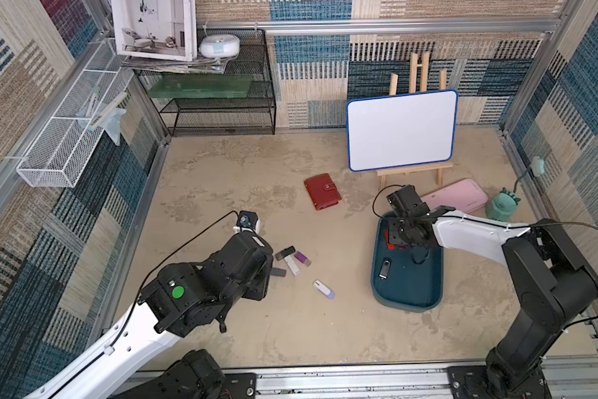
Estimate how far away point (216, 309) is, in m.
0.483
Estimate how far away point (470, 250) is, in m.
0.618
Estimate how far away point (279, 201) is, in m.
1.057
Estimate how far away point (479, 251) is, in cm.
60.3
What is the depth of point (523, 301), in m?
0.513
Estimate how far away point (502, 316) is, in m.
0.850
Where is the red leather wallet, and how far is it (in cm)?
(325, 195), 105.8 cm
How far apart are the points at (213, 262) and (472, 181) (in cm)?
81.2
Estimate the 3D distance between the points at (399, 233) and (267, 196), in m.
0.409
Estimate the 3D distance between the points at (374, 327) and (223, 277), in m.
0.475
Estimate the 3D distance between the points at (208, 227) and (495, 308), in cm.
68.8
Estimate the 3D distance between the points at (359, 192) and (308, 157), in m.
0.209
